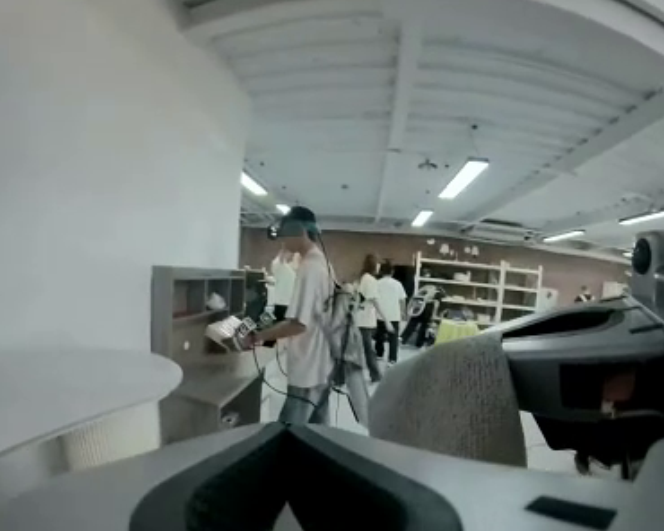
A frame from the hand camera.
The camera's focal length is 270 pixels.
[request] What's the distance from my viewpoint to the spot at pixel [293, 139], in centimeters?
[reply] 302.5 cm.
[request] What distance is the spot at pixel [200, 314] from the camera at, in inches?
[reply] Around 55.3 in.
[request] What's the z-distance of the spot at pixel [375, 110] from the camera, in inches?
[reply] It's roughly 95.3 in from the lens.
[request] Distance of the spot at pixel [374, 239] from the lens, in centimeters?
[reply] The depth is 596.0 cm.
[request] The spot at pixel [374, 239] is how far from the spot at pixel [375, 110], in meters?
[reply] Just about 3.677 m.
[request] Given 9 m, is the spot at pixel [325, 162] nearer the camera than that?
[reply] yes
